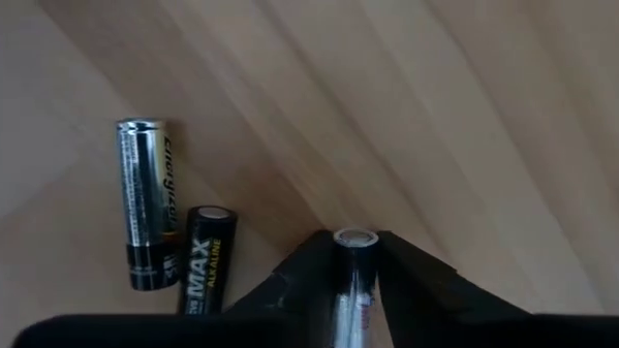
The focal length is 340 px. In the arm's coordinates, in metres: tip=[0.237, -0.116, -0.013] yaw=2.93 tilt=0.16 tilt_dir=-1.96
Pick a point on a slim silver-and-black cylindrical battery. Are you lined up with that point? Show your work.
Slim silver-and-black cylindrical battery: at (353, 301)
Going straight down, the gripper lands at: (352, 245)
Error right in the image ~ -0.002 m
Error up in the image ~ -0.012 m
Image right, in the arm's axes = (cos(yaw), sin(yaw)) = (cos(2.93), sin(2.93)) = (-0.978, 0.210)
Image up, in the arm's axes = (-sin(yaw), cos(yaw)) = (-0.210, -0.978)
Move = error right * image right + error up * image up = -0.002 * (-0.978, 0.210) + (-0.012) * (-0.210, -0.978) = (0.004, 0.011) m
Target = tip + move = (0.237, -0.116) + (0.004, 0.011) = (0.241, -0.105) m
Distance to move = sqrt(0.004**2 + 0.011**2) = 0.012 m
Lined up (within 0.02 m)? 0.012 < 0.02, so yes
